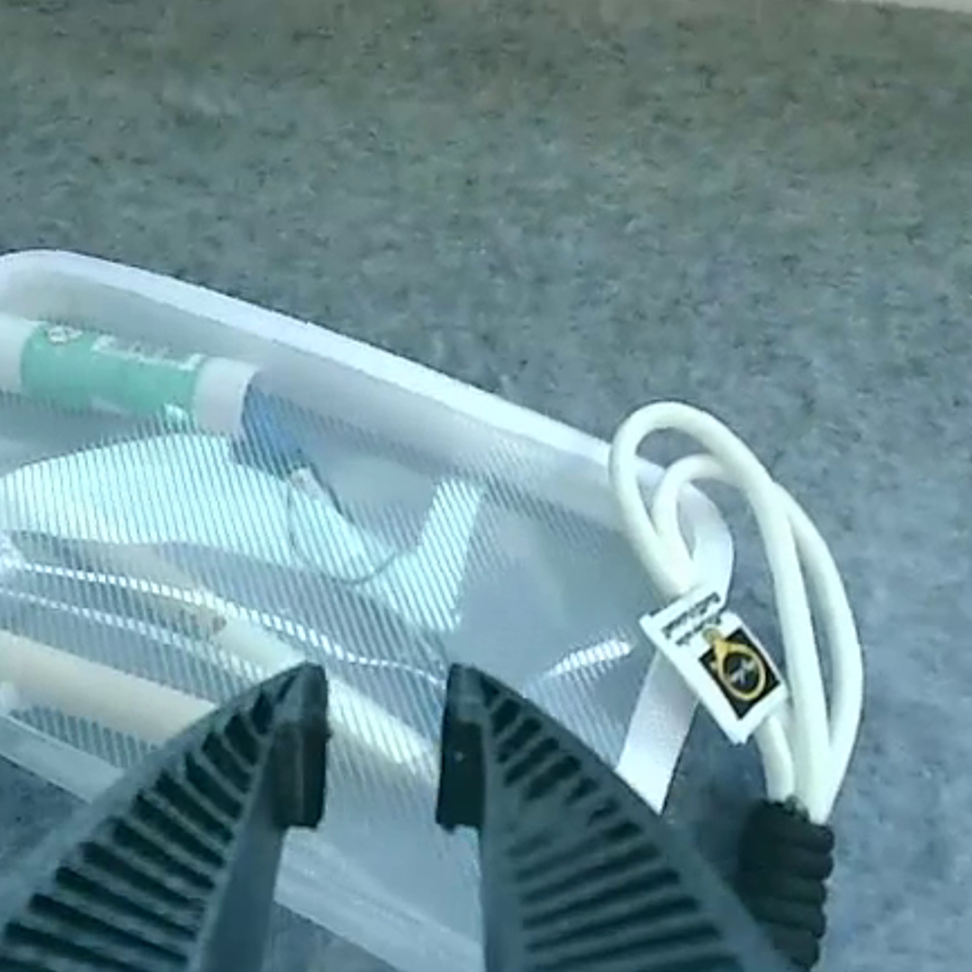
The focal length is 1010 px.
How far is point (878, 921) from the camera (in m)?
0.207
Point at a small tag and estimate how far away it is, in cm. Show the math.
Location: (726, 667)
Edges: (674, 604), (767, 719)
Apparent span = sqrt((767 - 674)^2 + (719 - 604)^2) = 148 px
Physical span ≈ 3.0 cm
Depth = focal length * physical span / apparent span = 1010 * 3.0 / 148 = 20.5 cm
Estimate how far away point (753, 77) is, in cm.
40.4
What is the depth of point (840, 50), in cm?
41.8
